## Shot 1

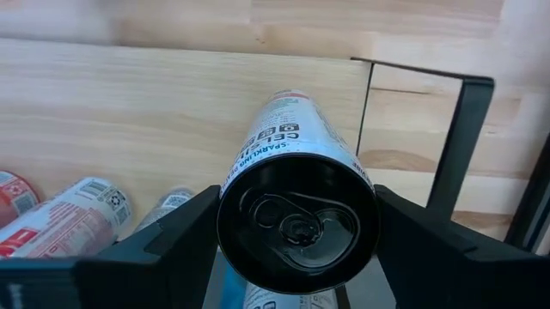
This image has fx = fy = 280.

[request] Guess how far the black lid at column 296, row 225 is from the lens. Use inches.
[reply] That's 4 inches.
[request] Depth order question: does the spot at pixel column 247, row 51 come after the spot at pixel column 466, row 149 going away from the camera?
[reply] yes
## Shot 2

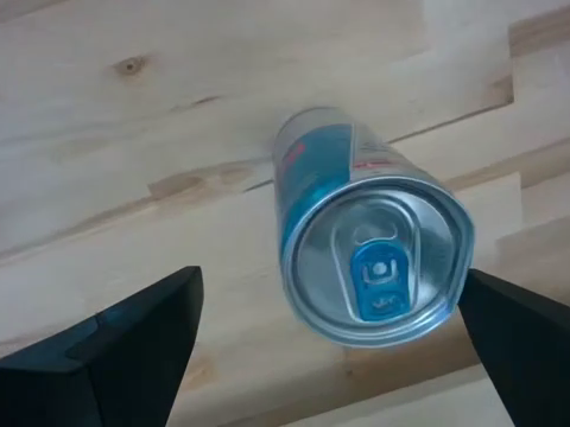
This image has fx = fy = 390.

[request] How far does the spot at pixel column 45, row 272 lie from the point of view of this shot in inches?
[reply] Somewhere near 10 inches.
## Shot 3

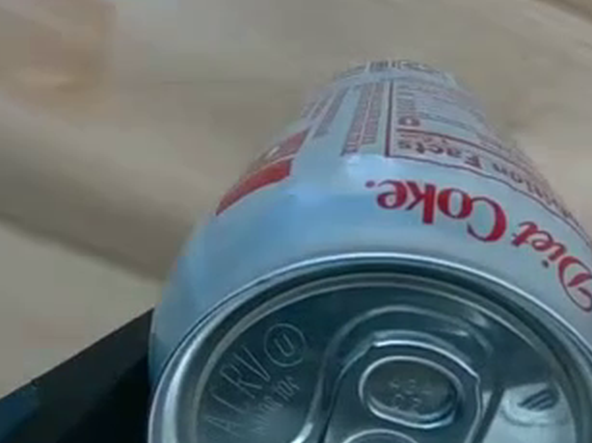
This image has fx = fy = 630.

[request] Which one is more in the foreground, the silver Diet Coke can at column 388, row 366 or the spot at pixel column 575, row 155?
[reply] The silver Diet Coke can at column 388, row 366.
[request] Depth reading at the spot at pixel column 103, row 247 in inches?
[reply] The depth is 9 inches.
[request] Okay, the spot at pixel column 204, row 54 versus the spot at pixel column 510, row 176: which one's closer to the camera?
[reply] The spot at pixel column 510, row 176 is the nearer one.
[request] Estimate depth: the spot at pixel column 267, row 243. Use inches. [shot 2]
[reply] I'd estimate 10 inches.
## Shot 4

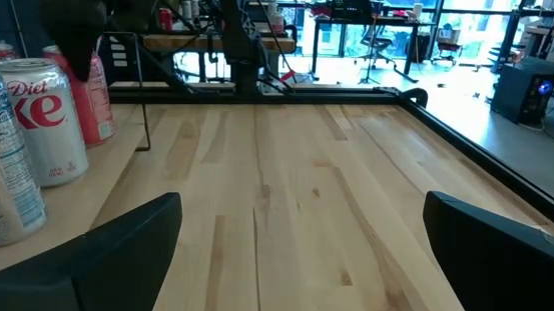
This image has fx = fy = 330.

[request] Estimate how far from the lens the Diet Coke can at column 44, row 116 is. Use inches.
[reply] The Diet Coke can at column 44, row 116 sits about 12 inches away.
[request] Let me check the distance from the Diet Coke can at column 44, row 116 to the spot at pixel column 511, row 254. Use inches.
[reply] Approximately 14 inches.
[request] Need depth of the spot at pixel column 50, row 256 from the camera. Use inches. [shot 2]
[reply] Maybe 9 inches.
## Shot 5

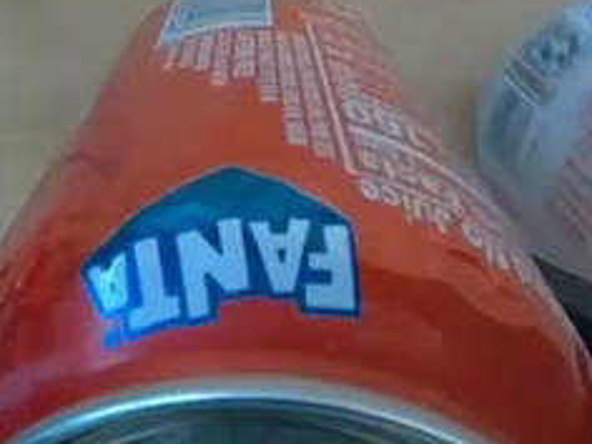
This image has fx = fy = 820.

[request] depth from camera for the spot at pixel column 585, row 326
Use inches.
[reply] I'd estimate 4 inches.
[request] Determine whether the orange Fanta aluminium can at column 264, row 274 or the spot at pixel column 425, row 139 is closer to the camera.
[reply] I'd say the orange Fanta aluminium can at column 264, row 274.
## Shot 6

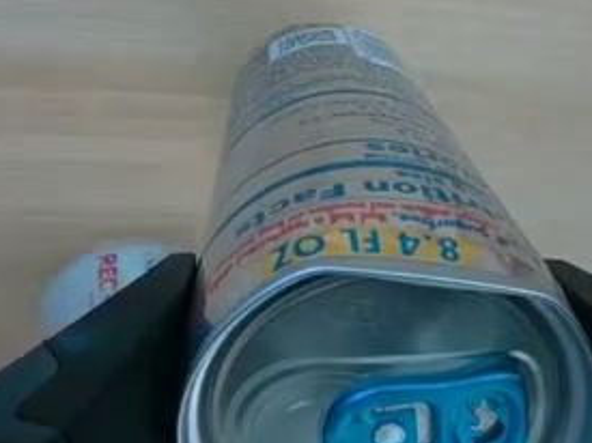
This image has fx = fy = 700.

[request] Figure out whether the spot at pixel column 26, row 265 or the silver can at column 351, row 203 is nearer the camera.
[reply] The silver can at column 351, row 203, I think.
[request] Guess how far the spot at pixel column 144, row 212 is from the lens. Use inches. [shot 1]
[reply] The camera is 11 inches from the spot at pixel column 144, row 212.
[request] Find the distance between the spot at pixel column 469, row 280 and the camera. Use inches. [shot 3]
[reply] It's roughly 3 inches from the lens.
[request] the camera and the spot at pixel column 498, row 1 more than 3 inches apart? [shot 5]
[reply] yes
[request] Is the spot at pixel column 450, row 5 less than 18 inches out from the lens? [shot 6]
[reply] yes
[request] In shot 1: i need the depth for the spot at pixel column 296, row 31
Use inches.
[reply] Around 10 inches.
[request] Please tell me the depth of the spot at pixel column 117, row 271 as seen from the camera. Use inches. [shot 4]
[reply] I'd estimate 3 inches.
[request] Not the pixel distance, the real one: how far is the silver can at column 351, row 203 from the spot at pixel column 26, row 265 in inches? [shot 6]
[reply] It's about 7 inches.
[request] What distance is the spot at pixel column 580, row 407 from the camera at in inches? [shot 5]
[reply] It's roughly 3 inches from the lens.
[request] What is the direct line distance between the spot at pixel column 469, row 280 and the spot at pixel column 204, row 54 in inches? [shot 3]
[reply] About 6 inches.
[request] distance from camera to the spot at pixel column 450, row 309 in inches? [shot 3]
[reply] The depth is 3 inches.
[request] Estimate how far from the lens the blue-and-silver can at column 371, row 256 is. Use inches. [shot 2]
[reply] Its depth is about 4 inches.
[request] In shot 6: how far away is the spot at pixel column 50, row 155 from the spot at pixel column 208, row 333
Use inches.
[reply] About 6 inches, straight-line.
